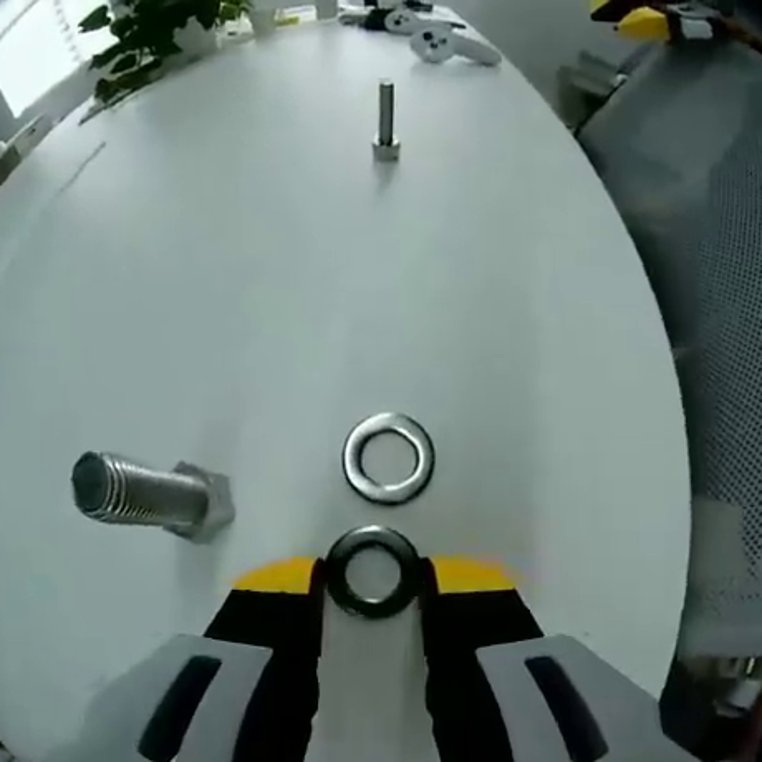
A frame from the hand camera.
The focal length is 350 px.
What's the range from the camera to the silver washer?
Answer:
142 millimeters
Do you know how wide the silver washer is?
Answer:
35 millimeters
